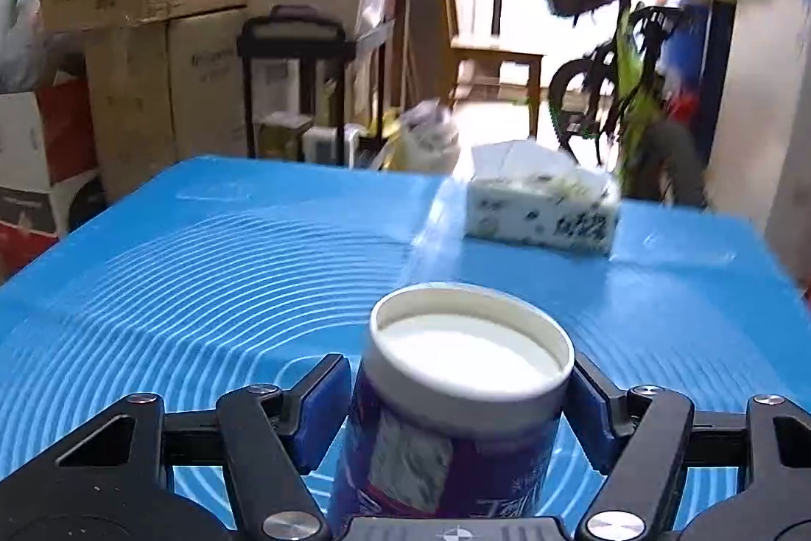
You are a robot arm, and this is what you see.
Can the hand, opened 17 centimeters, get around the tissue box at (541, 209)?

yes

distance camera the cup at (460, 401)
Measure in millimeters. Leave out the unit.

126

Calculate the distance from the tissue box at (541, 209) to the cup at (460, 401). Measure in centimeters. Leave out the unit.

35.4

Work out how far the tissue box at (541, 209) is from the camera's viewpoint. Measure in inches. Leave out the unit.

18.4

